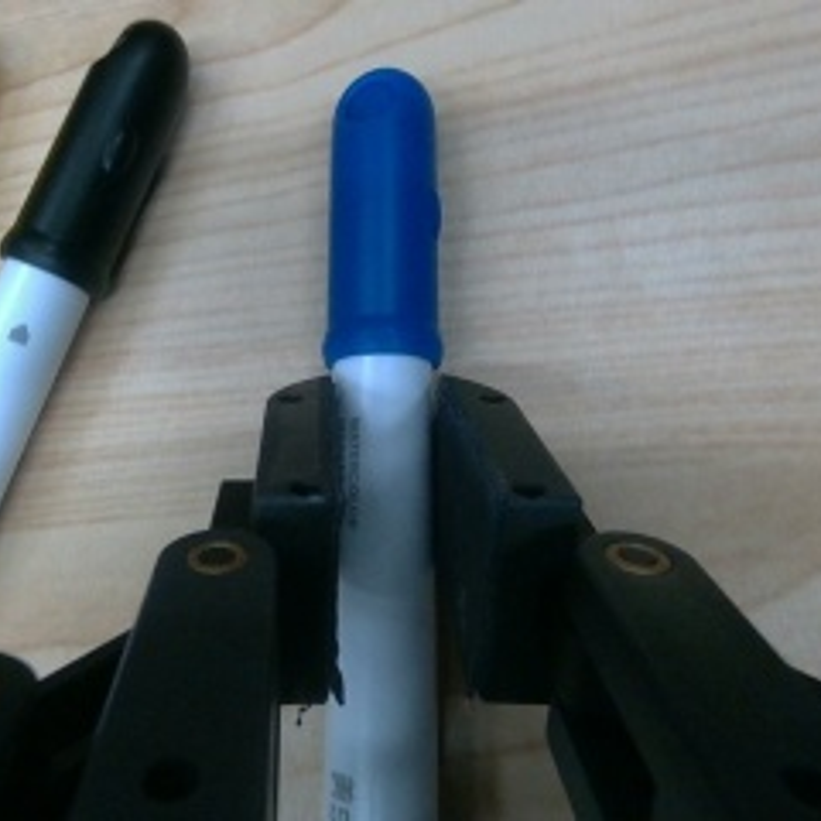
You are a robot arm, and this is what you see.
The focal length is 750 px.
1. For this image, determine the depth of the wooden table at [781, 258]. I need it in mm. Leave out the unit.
110
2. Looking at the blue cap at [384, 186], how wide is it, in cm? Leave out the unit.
1.4
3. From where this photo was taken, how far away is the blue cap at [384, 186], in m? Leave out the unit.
0.093
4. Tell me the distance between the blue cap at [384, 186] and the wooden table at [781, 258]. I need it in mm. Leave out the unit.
63
